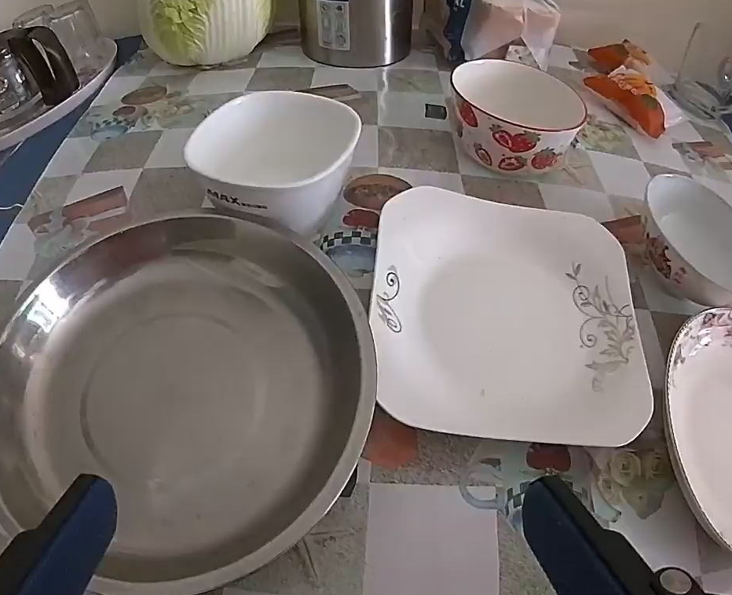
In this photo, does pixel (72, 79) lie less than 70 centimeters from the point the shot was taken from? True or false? True
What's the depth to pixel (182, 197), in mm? 355
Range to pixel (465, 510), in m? 0.224
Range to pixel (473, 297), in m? 0.297
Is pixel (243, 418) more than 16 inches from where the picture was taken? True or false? False
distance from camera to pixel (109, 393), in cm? 25.4
